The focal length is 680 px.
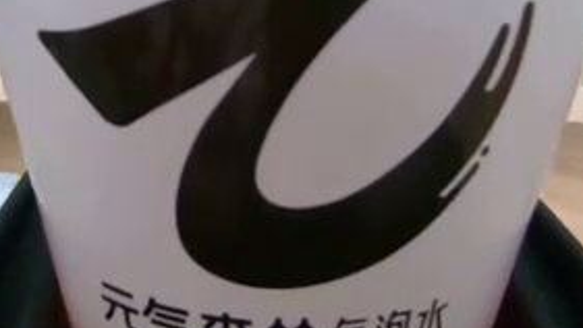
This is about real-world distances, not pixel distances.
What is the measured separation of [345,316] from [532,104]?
1.11 inches

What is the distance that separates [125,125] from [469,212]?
3.6cm

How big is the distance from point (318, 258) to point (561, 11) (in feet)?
0.10

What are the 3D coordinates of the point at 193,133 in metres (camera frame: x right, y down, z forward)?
(-0.009, -0.003, 0.061)

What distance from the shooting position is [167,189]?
6.4cm

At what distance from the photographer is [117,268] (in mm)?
72

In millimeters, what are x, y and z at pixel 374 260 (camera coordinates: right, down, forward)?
(8, 10, 69)

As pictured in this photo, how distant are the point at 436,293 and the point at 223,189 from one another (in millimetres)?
27

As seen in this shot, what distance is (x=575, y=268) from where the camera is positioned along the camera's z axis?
9.4 cm

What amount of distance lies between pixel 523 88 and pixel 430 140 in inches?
0.40

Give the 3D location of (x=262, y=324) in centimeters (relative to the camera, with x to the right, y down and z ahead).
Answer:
(-0.3, 1.7, 7.2)

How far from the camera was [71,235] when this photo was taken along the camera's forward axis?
0.07 metres

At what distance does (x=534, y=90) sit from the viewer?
67mm

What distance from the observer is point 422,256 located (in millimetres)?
71

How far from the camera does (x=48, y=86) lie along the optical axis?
0.06m

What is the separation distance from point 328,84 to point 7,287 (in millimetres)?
54

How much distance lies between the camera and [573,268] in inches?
3.69

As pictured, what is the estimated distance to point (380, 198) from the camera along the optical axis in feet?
0.21
